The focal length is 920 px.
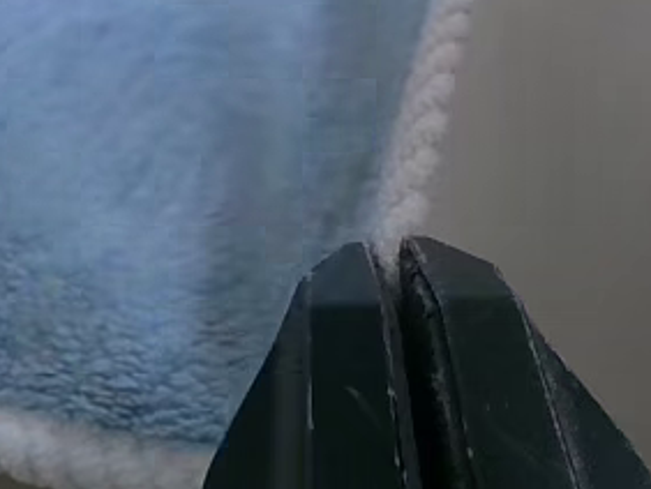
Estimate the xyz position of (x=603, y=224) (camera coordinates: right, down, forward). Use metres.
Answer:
(0.058, -0.004, 0.193)

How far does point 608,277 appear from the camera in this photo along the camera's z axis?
0.185m

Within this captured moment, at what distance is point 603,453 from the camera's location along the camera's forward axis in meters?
0.067

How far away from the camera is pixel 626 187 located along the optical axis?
7.90 inches

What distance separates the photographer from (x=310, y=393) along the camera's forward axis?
69 mm

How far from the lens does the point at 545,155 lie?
0.197m

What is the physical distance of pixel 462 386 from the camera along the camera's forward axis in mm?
69

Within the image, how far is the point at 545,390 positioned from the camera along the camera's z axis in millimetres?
70

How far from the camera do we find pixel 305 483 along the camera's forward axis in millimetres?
63

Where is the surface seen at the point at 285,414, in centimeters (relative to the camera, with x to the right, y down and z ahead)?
(-0.3, 1.2, 6.8)

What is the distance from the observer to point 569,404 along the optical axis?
0.070 metres

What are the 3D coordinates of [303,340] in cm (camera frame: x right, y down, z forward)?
(-0.2, 0.8, 7.4)
